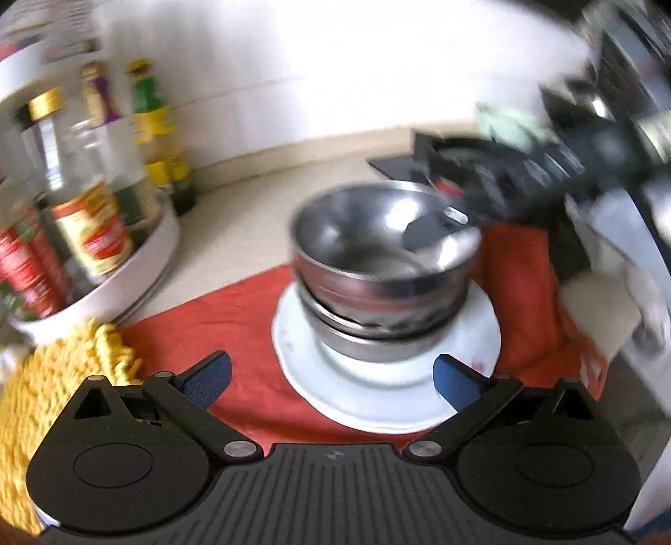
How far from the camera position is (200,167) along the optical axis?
1.638 ft

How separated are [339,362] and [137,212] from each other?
0.934 feet

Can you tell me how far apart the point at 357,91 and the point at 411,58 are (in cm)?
14.2

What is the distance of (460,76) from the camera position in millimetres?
557

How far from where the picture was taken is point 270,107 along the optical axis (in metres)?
0.484

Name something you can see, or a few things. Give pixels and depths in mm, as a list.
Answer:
- red cloth (528,302): 254 mm
- white plate (386,377): 202 mm

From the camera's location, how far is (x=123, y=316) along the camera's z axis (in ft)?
0.963

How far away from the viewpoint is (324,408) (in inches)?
7.27

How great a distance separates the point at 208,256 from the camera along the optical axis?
368 mm

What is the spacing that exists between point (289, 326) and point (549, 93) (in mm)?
733

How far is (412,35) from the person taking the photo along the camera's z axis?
0.469 meters

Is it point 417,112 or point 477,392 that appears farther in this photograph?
point 417,112

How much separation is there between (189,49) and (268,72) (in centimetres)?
14.7

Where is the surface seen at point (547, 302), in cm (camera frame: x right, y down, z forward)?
(20.1, 1.6, 25.1)

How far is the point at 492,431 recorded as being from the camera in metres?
0.063

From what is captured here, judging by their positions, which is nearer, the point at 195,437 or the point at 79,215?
the point at 195,437

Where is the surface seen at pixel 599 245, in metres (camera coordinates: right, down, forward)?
(0.348, -0.054, 0.306)

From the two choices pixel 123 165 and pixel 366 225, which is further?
pixel 123 165
